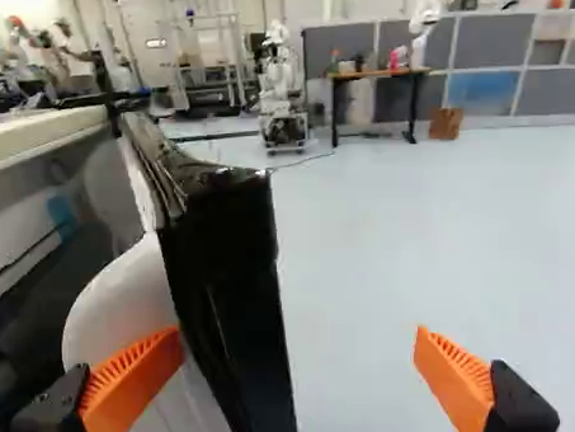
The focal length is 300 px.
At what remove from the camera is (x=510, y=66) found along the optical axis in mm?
3648

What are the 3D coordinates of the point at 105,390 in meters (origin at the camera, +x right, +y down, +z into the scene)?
(-0.072, 0.069, 0.113)

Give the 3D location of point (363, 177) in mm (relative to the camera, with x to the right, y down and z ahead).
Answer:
(656, -319, 2663)

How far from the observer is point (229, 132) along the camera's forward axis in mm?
4931

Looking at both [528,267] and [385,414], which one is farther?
[528,267]

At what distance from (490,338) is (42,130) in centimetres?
131.9

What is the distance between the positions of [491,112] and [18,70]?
6.47m

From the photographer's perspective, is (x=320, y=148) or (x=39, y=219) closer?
(x=39, y=219)

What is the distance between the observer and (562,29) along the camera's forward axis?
346.1 cm

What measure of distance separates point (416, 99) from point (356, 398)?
3664 millimetres

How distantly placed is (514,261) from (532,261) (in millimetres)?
85

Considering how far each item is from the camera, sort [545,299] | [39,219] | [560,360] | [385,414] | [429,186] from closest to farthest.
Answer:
1. [39,219]
2. [385,414]
3. [560,360]
4. [545,299]
5. [429,186]

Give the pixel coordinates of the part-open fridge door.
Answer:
(240, 328)

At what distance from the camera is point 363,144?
12.172 feet

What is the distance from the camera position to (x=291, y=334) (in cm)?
105.9

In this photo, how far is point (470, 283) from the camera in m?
1.30

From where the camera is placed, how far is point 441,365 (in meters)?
0.14

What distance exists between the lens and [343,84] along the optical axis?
386.8cm
